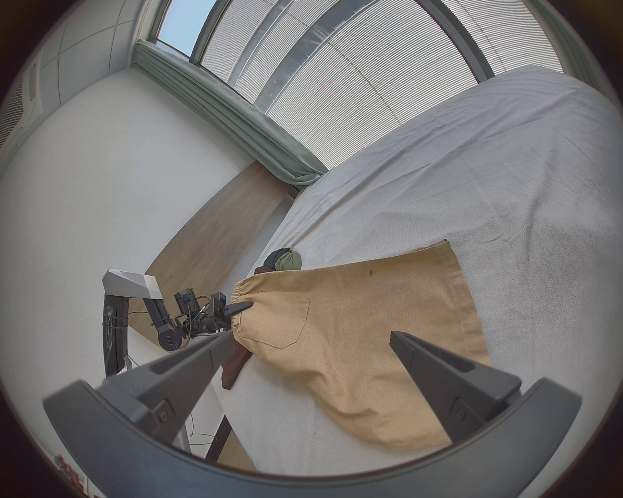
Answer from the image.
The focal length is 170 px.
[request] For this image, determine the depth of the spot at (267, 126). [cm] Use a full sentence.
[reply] The distance from the camera to the spot at (267, 126) is 105.3cm.
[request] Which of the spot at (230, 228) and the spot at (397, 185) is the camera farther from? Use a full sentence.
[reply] Given the spot at (230, 228) and the spot at (397, 185), the farther one from the lens is the spot at (230, 228).
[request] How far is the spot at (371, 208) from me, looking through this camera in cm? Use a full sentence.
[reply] The distance from the camera to the spot at (371, 208) is 45.0cm.
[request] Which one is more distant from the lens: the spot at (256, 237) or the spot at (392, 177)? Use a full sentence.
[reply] Between the spot at (256, 237) and the spot at (392, 177), the greater distance from the camera belongs to the spot at (256, 237).
